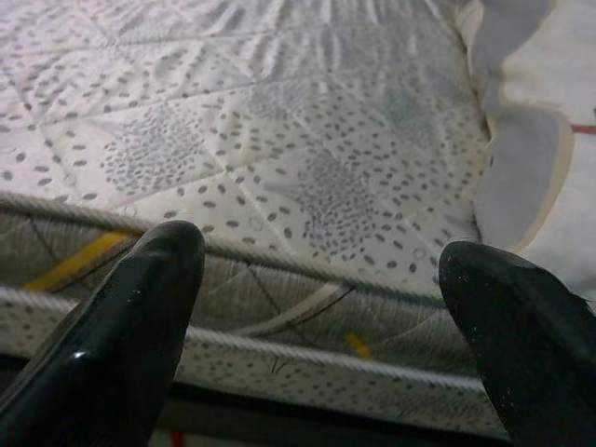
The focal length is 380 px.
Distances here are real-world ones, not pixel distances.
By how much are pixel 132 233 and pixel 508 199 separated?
0.946ft

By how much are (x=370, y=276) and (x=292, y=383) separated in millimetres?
143

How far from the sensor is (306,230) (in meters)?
0.276

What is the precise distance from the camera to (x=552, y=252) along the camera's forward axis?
9.55 inches

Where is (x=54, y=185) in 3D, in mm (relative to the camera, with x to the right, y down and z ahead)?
(-164, -24, 252)

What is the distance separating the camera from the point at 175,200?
266mm

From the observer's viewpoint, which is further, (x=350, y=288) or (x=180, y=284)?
(x=350, y=288)

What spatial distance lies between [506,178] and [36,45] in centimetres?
44.2

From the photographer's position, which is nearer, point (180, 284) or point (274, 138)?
point (180, 284)

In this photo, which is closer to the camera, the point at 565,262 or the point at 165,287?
the point at 165,287

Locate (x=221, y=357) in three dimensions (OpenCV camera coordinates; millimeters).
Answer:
(-65, 111, 310)

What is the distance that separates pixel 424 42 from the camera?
58.8cm

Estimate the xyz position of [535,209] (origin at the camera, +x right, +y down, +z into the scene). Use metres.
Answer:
(0.171, -0.009, 0.274)

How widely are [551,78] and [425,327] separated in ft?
0.793

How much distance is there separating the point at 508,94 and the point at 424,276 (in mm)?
221

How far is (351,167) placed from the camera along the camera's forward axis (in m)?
0.335

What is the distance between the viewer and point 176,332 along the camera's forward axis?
0.083m

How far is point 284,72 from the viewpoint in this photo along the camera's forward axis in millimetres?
419

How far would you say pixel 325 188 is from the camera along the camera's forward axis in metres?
0.308

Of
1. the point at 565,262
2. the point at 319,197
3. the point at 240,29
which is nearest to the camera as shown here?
the point at 565,262

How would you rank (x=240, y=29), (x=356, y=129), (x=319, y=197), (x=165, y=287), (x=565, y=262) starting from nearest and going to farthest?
1. (x=165, y=287)
2. (x=565, y=262)
3. (x=319, y=197)
4. (x=356, y=129)
5. (x=240, y=29)

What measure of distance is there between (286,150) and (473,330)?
0.866ft

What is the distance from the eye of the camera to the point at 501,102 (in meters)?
0.379
